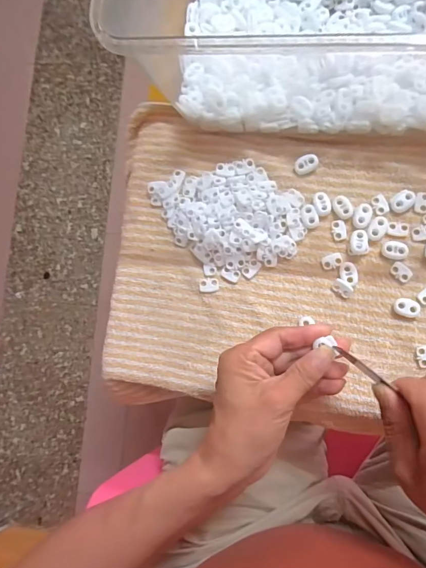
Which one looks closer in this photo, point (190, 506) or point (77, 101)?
point (190, 506)

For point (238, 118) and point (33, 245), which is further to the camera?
point (33, 245)

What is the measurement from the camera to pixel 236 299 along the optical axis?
0.368m

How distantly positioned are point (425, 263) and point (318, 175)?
0.125 metres

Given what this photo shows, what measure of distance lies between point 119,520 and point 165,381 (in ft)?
0.395

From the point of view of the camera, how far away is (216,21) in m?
0.388

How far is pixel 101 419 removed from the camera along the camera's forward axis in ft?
2.995

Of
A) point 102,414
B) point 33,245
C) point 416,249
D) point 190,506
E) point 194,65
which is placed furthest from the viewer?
point 33,245

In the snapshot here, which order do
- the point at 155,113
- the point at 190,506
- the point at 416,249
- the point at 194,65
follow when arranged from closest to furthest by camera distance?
the point at 190,506 → the point at 416,249 → the point at 194,65 → the point at 155,113

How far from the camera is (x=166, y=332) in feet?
1.254

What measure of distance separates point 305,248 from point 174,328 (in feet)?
0.470

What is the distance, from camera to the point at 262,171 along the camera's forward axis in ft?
1.242

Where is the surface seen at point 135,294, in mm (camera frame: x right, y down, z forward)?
(-73, 12, 396)

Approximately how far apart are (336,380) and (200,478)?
0.127 metres

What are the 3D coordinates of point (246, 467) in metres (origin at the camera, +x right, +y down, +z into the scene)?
(0.024, 0.129, 0.267)

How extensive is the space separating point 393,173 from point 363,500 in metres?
0.333

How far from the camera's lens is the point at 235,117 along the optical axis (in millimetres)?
360

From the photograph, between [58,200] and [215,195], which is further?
[58,200]

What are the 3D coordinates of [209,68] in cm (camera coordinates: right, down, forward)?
(-0.1, -18.9, 37.3)

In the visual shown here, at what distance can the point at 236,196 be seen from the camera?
37.6 centimetres

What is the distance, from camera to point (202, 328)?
14.64 inches

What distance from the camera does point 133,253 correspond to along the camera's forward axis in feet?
1.316

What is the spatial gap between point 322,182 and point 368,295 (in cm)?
11.3
